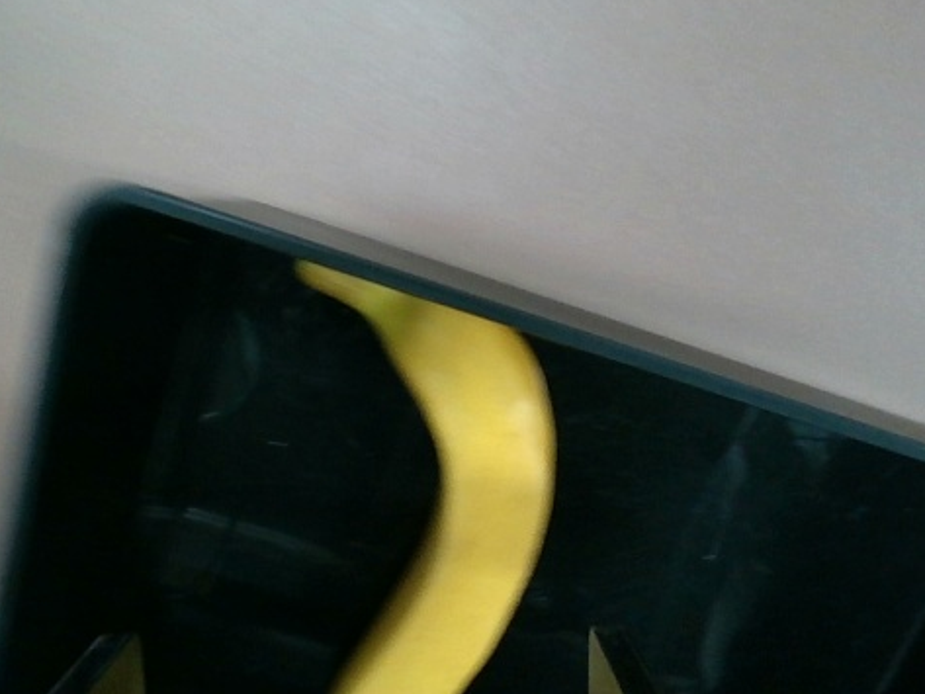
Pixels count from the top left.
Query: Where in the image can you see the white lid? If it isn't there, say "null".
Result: null
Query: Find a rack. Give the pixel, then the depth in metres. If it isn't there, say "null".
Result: null
Query: Depth of the box seen at (178,470) from the viewer? If it isn't there, say "null".
Result: 0.273 metres
Query: teleop check: sideways distance from claw to the banana seen at (462,530)? If it isn't there, say "null".
Result: right by 0.024 metres
